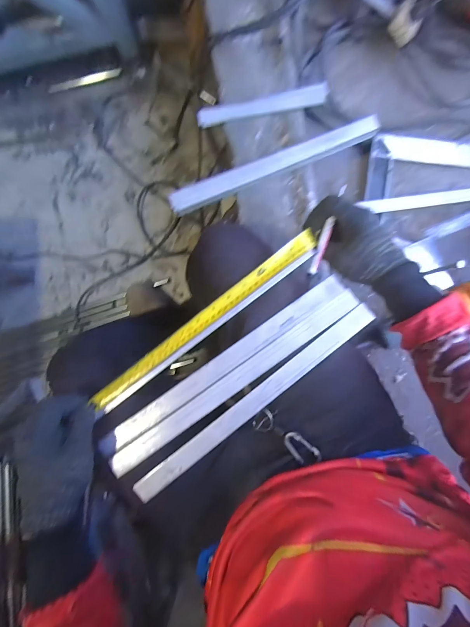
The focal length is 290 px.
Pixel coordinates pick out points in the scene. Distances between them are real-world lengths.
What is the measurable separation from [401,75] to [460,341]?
2.038ft

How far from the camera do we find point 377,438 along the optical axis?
353mm

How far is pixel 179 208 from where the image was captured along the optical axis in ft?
1.66

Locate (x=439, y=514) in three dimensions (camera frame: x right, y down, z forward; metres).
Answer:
(0.190, 0.186, 0.266)

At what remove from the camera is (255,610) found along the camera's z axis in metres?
0.24

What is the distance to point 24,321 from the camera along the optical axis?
2.928 ft

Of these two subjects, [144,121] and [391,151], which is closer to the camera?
[391,151]

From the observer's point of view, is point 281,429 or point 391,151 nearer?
point 281,429

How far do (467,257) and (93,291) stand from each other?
1007 mm

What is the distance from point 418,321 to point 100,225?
928 mm

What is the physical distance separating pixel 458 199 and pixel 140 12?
98.4cm

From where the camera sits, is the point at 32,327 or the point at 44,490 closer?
the point at 44,490

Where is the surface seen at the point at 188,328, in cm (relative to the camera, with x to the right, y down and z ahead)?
(-6.0, 2.0, 37.6)

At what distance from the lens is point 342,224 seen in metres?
0.38

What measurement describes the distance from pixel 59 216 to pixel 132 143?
13.50 inches

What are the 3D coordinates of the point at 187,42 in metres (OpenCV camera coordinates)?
(-0.145, -0.832, 0.880)

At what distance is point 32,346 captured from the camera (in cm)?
101.0

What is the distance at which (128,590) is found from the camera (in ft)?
1.23

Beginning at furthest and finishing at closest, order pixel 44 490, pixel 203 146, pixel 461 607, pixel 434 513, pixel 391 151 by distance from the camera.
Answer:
pixel 203 146 > pixel 391 151 > pixel 44 490 > pixel 434 513 > pixel 461 607

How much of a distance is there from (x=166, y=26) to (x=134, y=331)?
93.9 centimetres

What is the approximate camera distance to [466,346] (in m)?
0.31

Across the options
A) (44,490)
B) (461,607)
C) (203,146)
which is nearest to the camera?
(461,607)

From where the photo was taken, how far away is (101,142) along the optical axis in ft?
3.05
